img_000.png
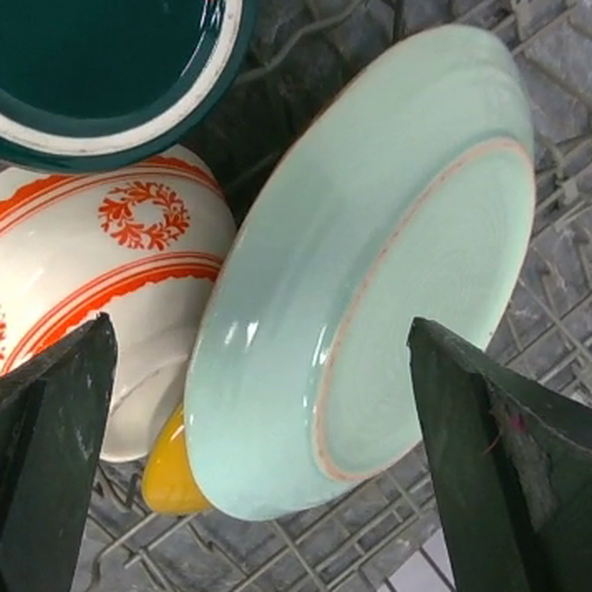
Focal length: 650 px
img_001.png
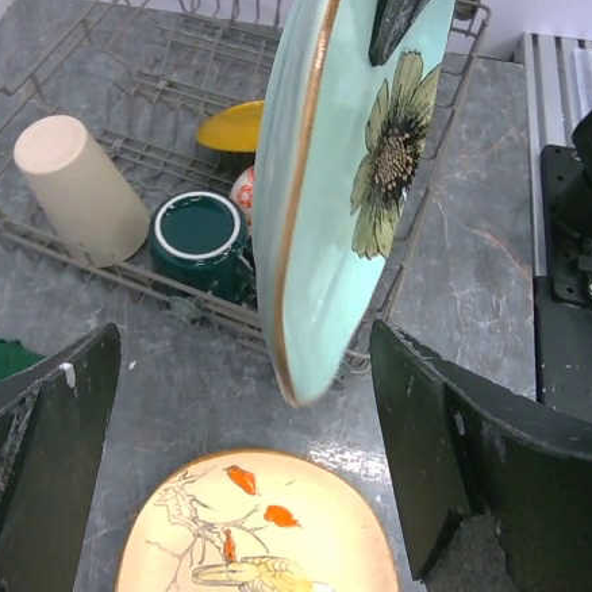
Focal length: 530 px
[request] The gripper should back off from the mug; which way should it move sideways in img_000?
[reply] right
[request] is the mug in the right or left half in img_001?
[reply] left
